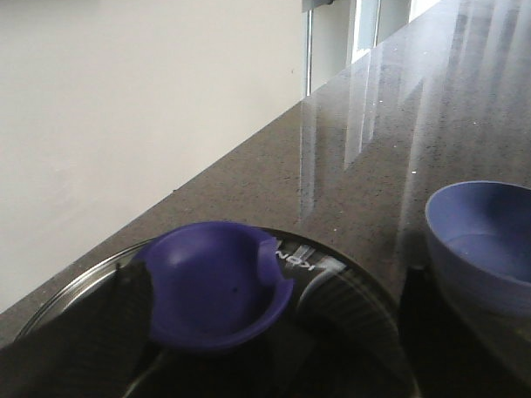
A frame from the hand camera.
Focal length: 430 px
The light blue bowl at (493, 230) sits 39.4cm from the gripper's fingertips.
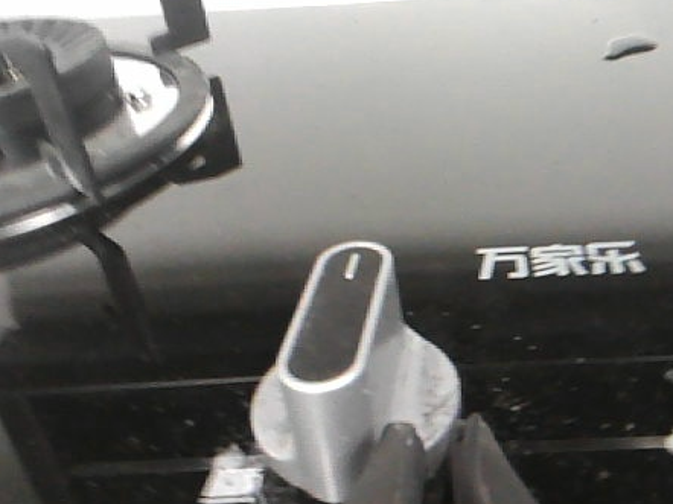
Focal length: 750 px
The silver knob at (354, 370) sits 2.2cm from the gripper's fingertips.
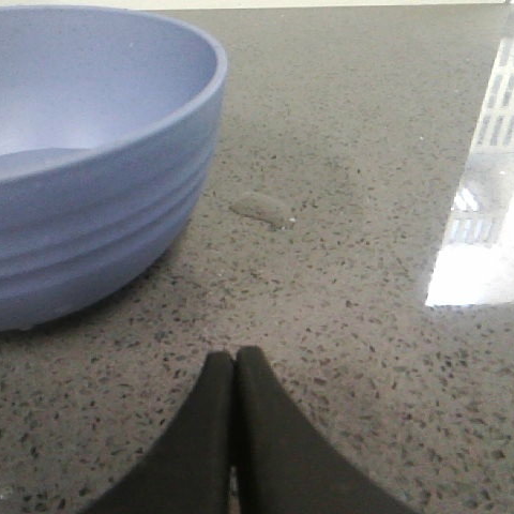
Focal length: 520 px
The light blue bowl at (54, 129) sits 16.9cm from the gripper's fingertips.
